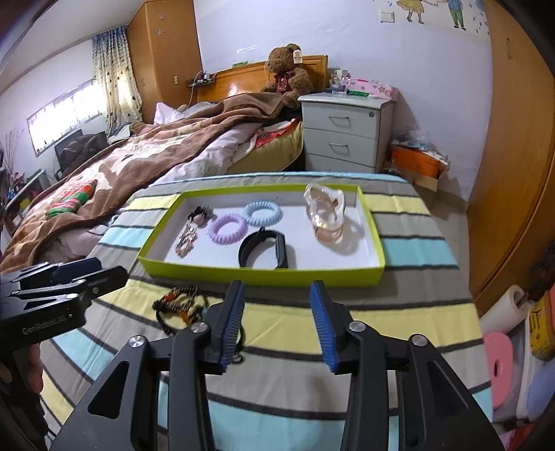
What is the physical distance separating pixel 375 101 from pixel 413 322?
1009 millimetres

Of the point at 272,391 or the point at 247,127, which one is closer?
the point at 272,391

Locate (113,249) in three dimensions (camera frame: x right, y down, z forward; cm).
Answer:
(-27.9, 2.9, 28.8)

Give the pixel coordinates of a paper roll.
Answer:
(503,305)

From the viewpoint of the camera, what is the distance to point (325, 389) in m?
0.135

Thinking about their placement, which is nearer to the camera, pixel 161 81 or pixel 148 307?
pixel 148 307

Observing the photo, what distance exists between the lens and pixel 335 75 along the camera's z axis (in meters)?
1.017

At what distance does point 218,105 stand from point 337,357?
1446 mm

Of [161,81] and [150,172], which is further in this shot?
[161,81]

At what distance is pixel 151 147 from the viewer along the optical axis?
3.194ft

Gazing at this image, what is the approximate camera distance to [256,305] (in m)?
0.204

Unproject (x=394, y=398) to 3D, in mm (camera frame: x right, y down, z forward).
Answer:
(98, 136, 115)

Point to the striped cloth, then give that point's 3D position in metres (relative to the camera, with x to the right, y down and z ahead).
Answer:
[398,249], at (0.153, 0.020, 0.235)

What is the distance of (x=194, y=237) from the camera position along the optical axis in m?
0.287

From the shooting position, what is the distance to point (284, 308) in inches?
7.81

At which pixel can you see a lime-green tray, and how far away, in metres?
(263,276), 0.203 metres

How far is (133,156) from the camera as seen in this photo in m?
0.808

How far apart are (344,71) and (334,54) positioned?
151 millimetres

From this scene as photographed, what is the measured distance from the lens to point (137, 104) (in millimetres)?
1864

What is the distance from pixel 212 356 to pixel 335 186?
277 millimetres
